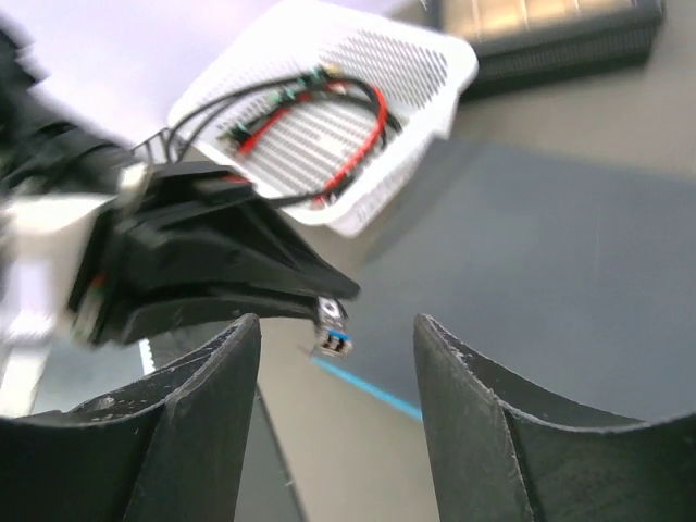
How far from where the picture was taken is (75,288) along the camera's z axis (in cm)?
15.9

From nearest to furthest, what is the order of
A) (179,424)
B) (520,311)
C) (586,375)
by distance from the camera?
(179,424)
(586,375)
(520,311)

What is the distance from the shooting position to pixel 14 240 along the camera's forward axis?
129mm

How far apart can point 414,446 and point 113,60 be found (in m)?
0.694

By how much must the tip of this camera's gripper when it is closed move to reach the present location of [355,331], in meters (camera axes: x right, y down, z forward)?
(0.011, 0.044, 0.263)

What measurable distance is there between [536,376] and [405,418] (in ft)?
0.418

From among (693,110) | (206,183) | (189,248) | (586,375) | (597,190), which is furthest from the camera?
(693,110)

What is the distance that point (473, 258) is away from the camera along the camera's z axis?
0.405 m

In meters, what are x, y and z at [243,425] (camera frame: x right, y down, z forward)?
(-0.030, 0.046, 0.120)

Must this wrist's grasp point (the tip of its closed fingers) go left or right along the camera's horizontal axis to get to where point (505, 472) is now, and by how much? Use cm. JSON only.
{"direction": "right", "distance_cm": 2.8}

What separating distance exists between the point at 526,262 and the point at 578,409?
0.339m

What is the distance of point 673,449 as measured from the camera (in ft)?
0.121

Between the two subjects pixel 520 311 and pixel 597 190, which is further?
pixel 597 190

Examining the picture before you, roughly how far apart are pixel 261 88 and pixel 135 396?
0.632 m

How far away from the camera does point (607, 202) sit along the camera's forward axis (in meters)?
0.386

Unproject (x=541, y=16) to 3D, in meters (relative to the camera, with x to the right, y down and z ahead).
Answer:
(0.223, -0.286, 0.486)

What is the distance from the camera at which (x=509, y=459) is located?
64 mm

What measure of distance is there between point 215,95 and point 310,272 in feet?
1.604

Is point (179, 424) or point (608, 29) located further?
point (608, 29)

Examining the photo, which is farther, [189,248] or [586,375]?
[586,375]

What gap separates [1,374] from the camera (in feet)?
0.373

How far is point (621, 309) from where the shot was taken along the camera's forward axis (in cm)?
34.2

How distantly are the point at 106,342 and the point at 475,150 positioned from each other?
406 millimetres

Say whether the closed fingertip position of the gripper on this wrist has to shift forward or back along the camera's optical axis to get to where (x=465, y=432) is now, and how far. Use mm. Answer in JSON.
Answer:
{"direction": "back", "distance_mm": 63}

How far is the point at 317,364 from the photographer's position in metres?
0.456

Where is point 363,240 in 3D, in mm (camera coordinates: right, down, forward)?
(19, -28, 508)

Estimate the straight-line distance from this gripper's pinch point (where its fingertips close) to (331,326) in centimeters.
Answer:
5.1
